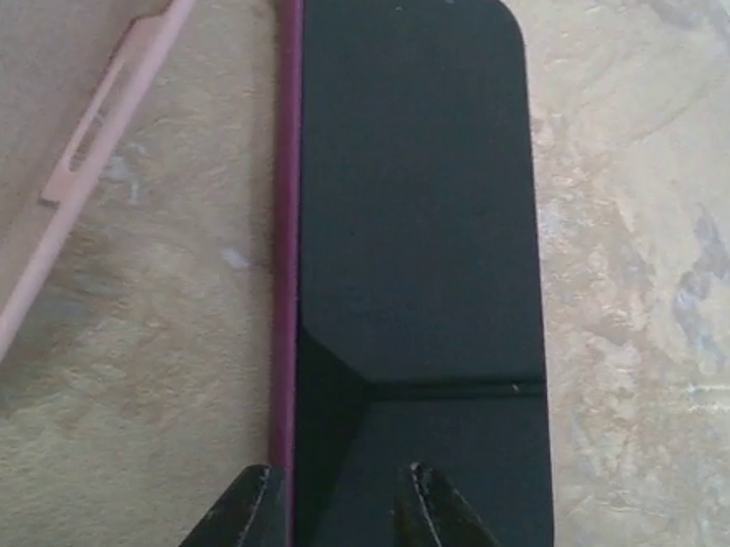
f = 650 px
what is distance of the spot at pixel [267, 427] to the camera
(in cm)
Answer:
11.9
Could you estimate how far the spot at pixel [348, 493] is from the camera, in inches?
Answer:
4.6
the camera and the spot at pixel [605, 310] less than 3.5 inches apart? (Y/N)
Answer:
N
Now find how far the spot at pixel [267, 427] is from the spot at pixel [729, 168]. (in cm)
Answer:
23.5
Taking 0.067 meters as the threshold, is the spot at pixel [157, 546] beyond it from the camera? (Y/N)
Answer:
Y
